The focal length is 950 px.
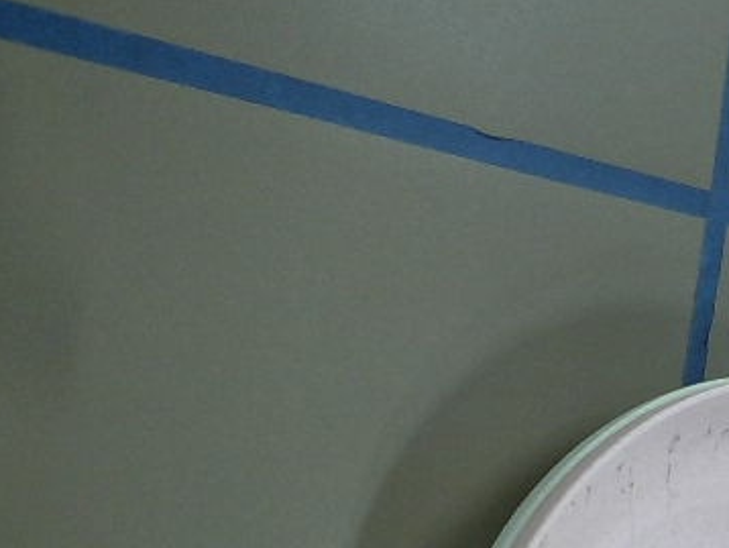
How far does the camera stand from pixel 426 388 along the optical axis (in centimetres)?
29.2

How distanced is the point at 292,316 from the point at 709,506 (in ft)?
0.526

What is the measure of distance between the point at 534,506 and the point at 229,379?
9.7cm

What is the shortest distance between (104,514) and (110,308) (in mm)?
56

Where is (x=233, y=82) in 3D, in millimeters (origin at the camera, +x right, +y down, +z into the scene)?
(-36, -53, 272)

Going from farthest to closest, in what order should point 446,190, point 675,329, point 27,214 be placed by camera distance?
point 675,329 → point 446,190 → point 27,214

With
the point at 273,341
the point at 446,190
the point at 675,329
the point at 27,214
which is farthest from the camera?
the point at 675,329

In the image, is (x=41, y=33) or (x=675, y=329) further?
(x=675, y=329)

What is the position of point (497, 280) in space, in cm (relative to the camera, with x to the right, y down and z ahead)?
(4.3, 0.2, 30.2)

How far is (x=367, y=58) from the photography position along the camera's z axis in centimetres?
28.7

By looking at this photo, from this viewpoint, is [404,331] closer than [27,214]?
No

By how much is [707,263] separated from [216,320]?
177 millimetres

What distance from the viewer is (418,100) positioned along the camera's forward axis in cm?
29.3

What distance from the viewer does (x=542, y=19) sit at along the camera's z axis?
30.9cm

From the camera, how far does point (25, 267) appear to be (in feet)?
0.827

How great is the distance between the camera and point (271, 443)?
0.275 metres

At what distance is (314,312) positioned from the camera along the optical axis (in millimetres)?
280

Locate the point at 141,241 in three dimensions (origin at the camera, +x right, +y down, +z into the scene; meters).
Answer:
(-0.060, -0.008, 0.263)

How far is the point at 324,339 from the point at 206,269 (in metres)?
0.040

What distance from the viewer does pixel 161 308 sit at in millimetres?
264

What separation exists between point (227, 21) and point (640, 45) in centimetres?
14.1

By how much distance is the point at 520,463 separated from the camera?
0.304 m

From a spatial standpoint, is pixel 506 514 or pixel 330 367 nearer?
pixel 330 367
